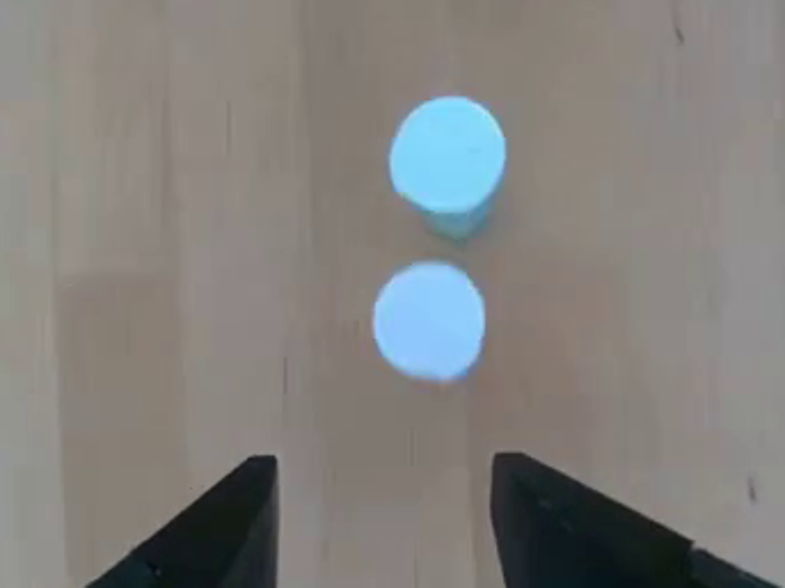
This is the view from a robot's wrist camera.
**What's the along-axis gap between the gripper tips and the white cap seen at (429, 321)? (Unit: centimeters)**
approx. 6.5 cm

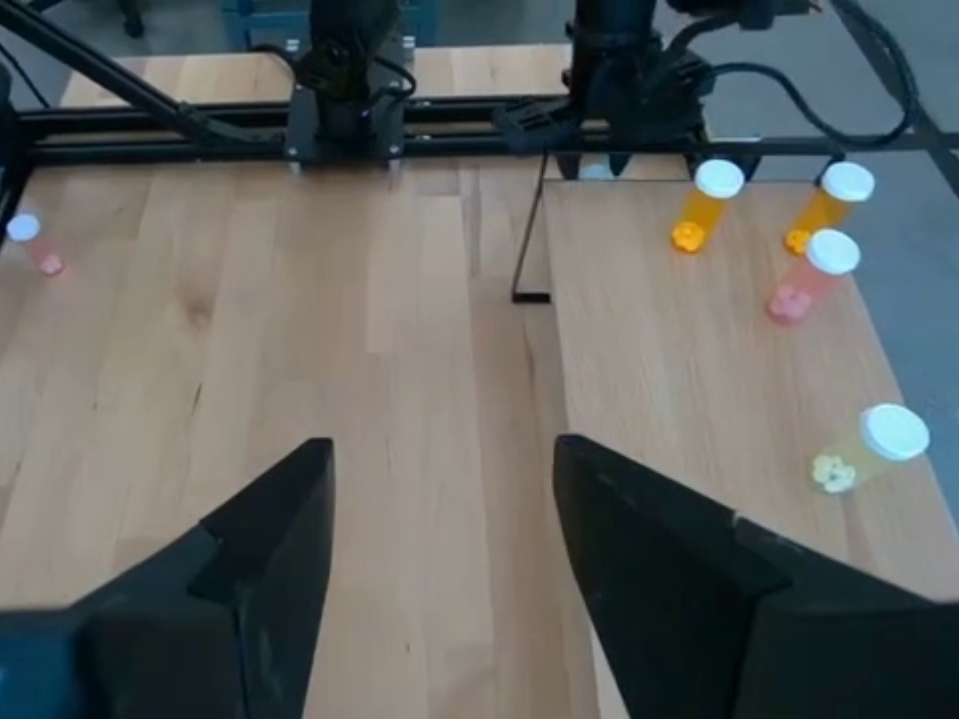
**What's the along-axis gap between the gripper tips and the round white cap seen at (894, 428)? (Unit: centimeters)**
approx. 16.6 cm

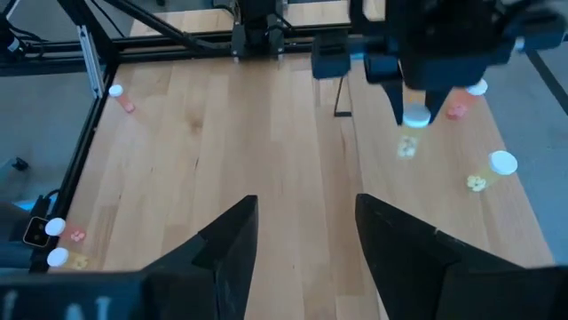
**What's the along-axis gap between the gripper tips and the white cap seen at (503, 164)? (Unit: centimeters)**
approx. 18.0 cm

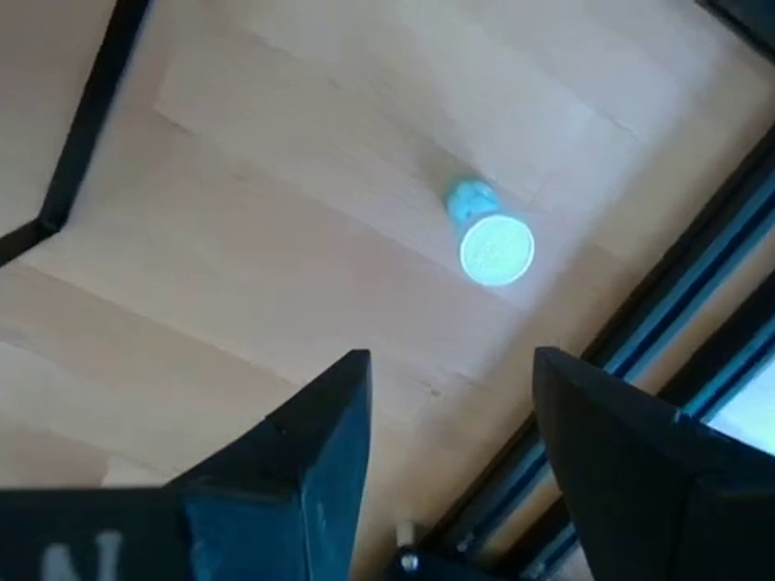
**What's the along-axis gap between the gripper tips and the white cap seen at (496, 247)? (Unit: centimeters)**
approx. 7.4 cm

